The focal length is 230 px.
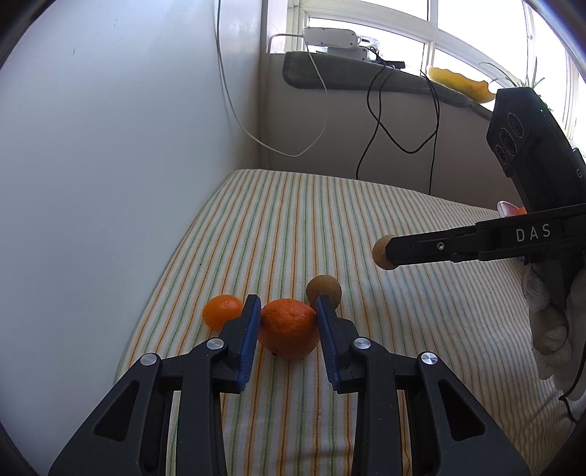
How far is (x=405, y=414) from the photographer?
9.6 cm

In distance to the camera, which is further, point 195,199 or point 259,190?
point 259,190

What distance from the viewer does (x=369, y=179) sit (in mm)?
486

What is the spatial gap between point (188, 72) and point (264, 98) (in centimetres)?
29.0

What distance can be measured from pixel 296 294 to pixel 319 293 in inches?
0.95

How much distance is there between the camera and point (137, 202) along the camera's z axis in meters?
0.131

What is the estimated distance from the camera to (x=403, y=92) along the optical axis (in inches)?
13.34

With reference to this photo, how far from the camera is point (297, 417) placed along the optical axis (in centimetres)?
10.0

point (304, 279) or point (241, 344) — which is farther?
point (304, 279)

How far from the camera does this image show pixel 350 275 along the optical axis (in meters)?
0.182

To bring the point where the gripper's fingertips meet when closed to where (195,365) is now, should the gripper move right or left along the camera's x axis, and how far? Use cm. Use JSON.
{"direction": "left", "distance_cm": 3.1}

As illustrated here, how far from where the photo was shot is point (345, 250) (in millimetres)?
202

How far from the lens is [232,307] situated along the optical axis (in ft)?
0.443

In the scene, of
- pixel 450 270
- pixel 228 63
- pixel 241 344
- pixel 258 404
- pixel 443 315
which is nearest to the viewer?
pixel 241 344

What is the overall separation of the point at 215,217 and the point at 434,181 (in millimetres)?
518

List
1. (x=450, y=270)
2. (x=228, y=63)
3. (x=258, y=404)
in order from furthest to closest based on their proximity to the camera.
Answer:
1. (x=228, y=63)
2. (x=450, y=270)
3. (x=258, y=404)

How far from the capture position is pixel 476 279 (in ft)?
0.582

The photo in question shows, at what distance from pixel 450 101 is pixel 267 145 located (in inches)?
17.09

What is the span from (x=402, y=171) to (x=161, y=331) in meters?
0.539

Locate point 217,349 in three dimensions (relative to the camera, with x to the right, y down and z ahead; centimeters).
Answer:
(-2.6, 3.9, 7.3)

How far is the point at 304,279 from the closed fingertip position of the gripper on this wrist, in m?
0.048

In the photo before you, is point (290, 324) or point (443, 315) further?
point (443, 315)

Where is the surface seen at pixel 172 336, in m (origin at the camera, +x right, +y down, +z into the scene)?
(-0.081, 0.065, 0.133)

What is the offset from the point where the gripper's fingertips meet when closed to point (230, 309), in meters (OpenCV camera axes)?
(-0.036, 0.006, 0.003)

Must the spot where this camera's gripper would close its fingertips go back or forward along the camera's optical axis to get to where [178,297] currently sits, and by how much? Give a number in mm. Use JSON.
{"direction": "forward", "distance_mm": 27}

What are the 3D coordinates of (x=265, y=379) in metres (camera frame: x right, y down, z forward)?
(-0.014, 0.082, 0.117)

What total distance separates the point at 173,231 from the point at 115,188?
8.5 centimetres
